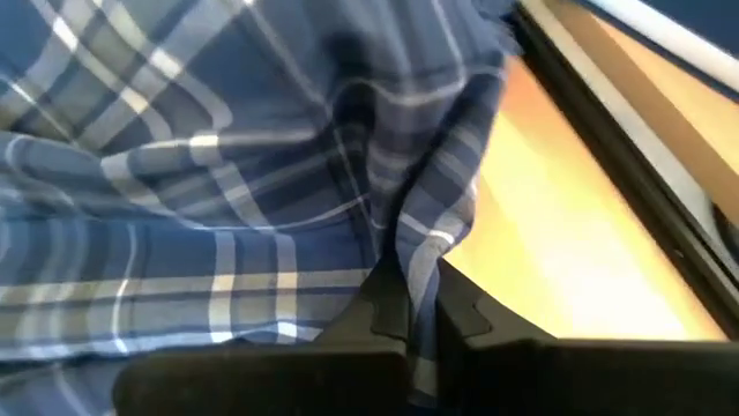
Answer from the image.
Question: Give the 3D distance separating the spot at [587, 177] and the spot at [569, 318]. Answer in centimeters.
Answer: 11.3

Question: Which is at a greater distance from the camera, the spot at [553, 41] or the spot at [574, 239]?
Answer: spot at [553, 41]

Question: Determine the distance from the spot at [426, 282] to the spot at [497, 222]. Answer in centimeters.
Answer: 18.1

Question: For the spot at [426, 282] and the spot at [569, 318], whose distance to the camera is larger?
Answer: spot at [569, 318]

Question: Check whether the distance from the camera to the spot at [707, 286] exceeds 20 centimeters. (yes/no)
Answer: Yes.

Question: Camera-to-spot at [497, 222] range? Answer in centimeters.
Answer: 24.8

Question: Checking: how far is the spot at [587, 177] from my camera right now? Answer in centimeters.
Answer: 28.1

